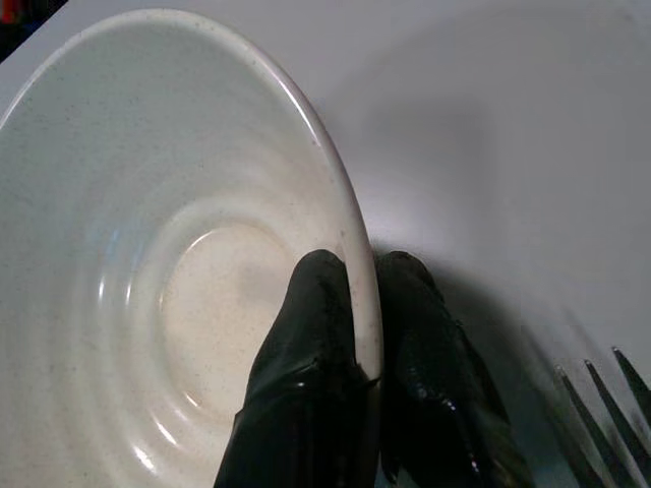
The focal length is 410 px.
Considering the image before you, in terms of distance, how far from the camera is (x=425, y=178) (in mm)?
151

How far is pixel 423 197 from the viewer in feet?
0.48

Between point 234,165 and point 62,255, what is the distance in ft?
0.27

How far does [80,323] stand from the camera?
6.17 inches

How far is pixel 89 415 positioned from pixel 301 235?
4.24 inches

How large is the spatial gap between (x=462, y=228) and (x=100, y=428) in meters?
0.15

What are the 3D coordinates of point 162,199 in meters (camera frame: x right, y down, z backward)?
(-0.058, -0.014, -0.147)

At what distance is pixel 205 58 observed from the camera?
96mm

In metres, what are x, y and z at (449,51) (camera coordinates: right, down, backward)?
(0.050, -0.076, -0.166)

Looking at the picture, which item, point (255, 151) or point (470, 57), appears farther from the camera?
point (470, 57)

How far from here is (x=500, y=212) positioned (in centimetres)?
13.5

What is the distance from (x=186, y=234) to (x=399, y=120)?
9.4 centimetres

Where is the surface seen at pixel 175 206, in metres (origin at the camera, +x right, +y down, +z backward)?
(-0.054, -0.012, -0.147)

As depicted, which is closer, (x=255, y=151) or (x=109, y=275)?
(x=255, y=151)

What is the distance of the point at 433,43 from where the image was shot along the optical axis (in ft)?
0.56

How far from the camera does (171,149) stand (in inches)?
5.37

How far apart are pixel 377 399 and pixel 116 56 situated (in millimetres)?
111

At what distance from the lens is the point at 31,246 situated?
0.15 m

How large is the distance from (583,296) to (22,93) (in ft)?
0.58

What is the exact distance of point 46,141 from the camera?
135mm

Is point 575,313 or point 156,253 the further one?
point 156,253
